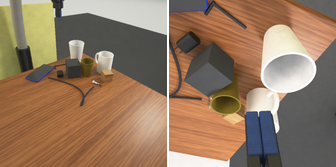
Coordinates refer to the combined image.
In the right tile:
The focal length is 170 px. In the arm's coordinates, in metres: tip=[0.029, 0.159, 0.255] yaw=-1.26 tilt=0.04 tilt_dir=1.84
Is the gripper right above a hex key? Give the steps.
Hex key: pixel (224, 12)
Where the gripper would land: (250, 1)
Error right in the picture ~ -0.047 m
Error up in the picture ~ -0.016 m
Picture right, in the arm's axes = (cos(yaw), sin(yaw)) = (cos(-1.26), sin(-1.26)) = (0.306, -0.952)
Picture up, in the arm's axes = (-sin(yaw), cos(yaw)) = (0.952, 0.306)
Move = error right * picture right + error up * picture up = -0.047 * (0.306, -0.952) + (-0.016) * (0.952, 0.306) = (-0.030, 0.040) m
Target = tip + move = (0.029, 0.159) + (-0.030, 0.040) = (-0.001, 0.199) m
Distance to move = sqrt((-0.030)**2 + 0.040**2) = 0.050 m
Lined up (within 0.02 m)? 0.050 >= 0.02, so no
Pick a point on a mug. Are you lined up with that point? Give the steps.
Mug: pixel (263, 102)
Where the gripper would land: (250, 1)
Error right in the picture ~ 0.031 m
Error up in the picture ~ -0.222 m
Picture right, in the arm's axes = (cos(yaw), sin(yaw)) = (cos(-1.26), sin(-1.26)) = (0.306, -0.952)
Picture up, in the arm's axes = (-sin(yaw), cos(yaw)) = (0.952, 0.306)
Move = error right * picture right + error up * picture up = 0.031 * (0.306, -0.952) + (-0.222) * (0.952, 0.306) = (-0.202, -0.097) m
Target = tip + move = (0.029, 0.159) + (-0.202, -0.097) = (-0.173, 0.062) m
Distance to move = sqrt((-0.202)**2 + (-0.097)**2) = 0.224 m
Lined up (within 0.02 m)? 0.224 >= 0.02, so no
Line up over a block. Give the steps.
Block: pixel (236, 116)
Where the gripper would land: (250, 1)
Error right in the picture ~ -0.041 m
Error up in the picture ~ -0.286 m
Picture right, in the arm's axes = (cos(yaw), sin(yaw)) = (cos(-1.26), sin(-1.26)) = (0.306, -0.952)
Picture up, in the arm's axes = (-sin(yaw), cos(yaw)) = (0.952, 0.306)
Move = error right * picture right + error up * picture up = -0.041 * (0.306, -0.952) + (-0.286) * (0.952, 0.306) = (-0.285, -0.048) m
Target = tip + move = (0.029, 0.159) + (-0.285, -0.048) = (-0.256, 0.111) m
Distance to move = sqrt((-0.285)**2 + (-0.048)**2) = 0.289 m
Lined up before the move (within 0.02 m)? 0.289 >= 0.02, so no
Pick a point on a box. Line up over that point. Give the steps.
Box: pixel (210, 70)
Where the gripper would land: (250, 1)
Error right in the picture ~ -0.078 m
Error up in the picture ~ -0.099 m
Picture right, in the arm's axes = (cos(yaw), sin(yaw)) = (cos(-1.26), sin(-1.26)) = (0.306, -0.952)
Picture up, in the arm's axes = (-sin(yaw), cos(yaw)) = (0.952, 0.306)
Move = error right * picture right + error up * picture up = -0.078 * (0.306, -0.952) + (-0.099) * (0.952, 0.306) = (-0.118, 0.044) m
Target = tip + move = (0.029, 0.159) + (-0.118, 0.044) = (-0.089, 0.203) m
Distance to move = sqrt((-0.118)**2 + 0.044**2) = 0.126 m
Lined up before the move (within 0.02 m)? 0.126 >= 0.02, so no
